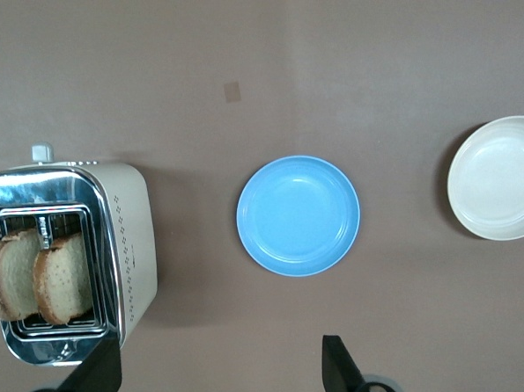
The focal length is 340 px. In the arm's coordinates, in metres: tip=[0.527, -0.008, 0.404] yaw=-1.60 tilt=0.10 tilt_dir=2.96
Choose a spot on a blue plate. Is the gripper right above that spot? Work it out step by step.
Blue plate: at (298, 213)
Going straight down, the gripper lands at: (242, 207)
Gap right in the image ~ 0.091 m
Gap up in the image ~ -0.014 m
Image right, in the arm's axes = (cos(yaw), sin(yaw)) = (cos(-1.60), sin(-1.60)) = (-0.029, -1.000)
Image up, in the arm's axes = (-sin(yaw), cos(yaw)) = (1.000, -0.029)
Move = gap right * image right + gap up * image up = 0.091 * (-0.029, -1.000) + (-0.014) * (1.000, -0.029) = (-0.017, -0.091) m
Goal = tip + move = (0.527, -0.008) + (-0.017, -0.091) = (0.510, -0.099) m
Distance to move = sqrt((-0.017)**2 + (-0.091)**2) = 0.093 m
Lined up (within 0.02 m)? 0.093 >= 0.02, so no
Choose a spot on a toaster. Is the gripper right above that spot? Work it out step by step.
Toaster: at (92, 198)
Going straight down, the gripper lands at: (242, 207)
Gap right in the image ~ -0.165 m
Gap up in the image ~ 0.041 m
Image right, in the arm's axes = (cos(yaw), sin(yaw)) = (cos(-1.60), sin(-1.60)) = (-0.029, -1.000)
Image up, in the arm's axes = (-sin(yaw), cos(yaw)) = (1.000, -0.029)
Move = gap right * image right + gap up * image up = -0.165 * (-0.029, -1.000) + 0.041 * (1.000, -0.029) = (0.046, 0.164) m
Goal = tip + move = (0.527, -0.008) + (0.046, 0.164) = (0.573, 0.156) m
Distance to move = sqrt(0.046**2 + 0.164**2) = 0.170 m
Lined up (within 0.02 m)? 0.170 >= 0.02, so no
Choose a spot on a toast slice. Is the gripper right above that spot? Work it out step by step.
Toast slice: at (8, 258)
Going straight down, the gripper lands at: (242, 207)
Gap right in the image ~ -0.253 m
Gap up in the image ~ -0.019 m
Image right, in the arm's axes = (cos(yaw), sin(yaw)) = (cos(-1.60), sin(-1.60)) = (-0.029, -1.000)
Image up, in the arm's axes = (-sin(yaw), cos(yaw)) = (1.000, -0.029)
Move = gap right * image right + gap up * image up = -0.253 * (-0.029, -1.000) + (-0.019) * (1.000, -0.029) = (-0.012, 0.254) m
Goal = tip + move = (0.527, -0.008) + (-0.012, 0.254) = (0.515, 0.246) m
Distance to move = sqrt((-0.012)**2 + 0.254**2) = 0.254 m
Lined up (within 0.02 m)? 0.254 >= 0.02, so no
